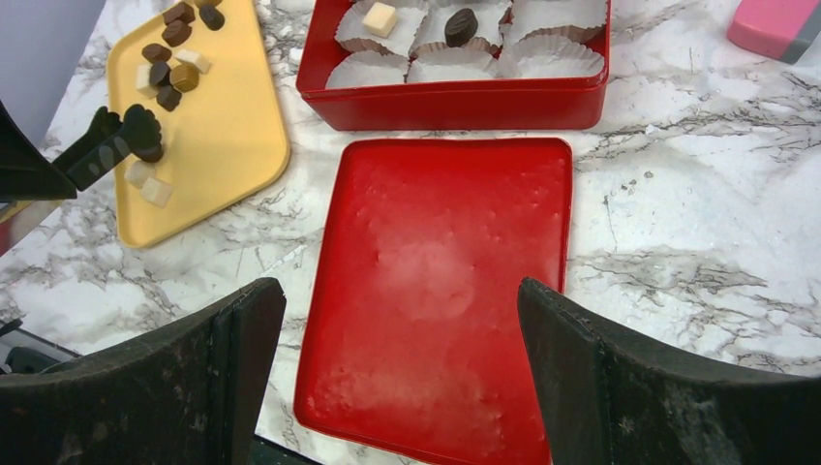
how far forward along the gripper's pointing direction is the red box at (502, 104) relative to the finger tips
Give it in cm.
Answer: 19.8 centimetres
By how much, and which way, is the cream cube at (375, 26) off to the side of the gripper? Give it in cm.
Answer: left 3.1 centimetres
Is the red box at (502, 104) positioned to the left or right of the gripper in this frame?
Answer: right
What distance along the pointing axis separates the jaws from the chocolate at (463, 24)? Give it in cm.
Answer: 30.4 centimetres
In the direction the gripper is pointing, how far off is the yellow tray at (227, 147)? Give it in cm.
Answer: 28.0 centimetres
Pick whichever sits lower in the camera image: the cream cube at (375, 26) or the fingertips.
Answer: the fingertips
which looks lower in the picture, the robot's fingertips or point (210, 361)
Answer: point (210, 361)
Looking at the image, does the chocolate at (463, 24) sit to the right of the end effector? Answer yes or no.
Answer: yes
